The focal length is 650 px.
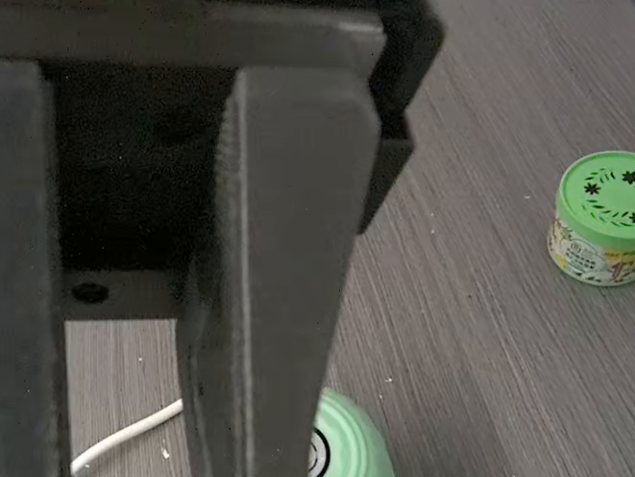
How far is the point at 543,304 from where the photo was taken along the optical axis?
46.2cm

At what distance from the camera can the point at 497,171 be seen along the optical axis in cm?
53.5

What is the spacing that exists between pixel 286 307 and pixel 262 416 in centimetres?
1.3

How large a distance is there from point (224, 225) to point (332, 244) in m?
0.014

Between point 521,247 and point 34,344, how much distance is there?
45.5 centimetres

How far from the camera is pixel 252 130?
78mm

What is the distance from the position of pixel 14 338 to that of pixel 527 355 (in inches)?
16.24

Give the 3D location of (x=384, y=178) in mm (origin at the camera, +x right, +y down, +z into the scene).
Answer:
(10, -9, 111)

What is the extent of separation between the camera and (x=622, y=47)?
23.92 inches

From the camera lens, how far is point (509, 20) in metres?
0.643

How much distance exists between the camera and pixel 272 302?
3.09 inches

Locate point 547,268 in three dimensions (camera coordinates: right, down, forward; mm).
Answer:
(151, 21, 479)

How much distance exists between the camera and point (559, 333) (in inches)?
17.66

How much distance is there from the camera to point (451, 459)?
1.316 ft

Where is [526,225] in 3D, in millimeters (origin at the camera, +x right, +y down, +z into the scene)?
(144, -7, 502)

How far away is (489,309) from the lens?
0.462 m
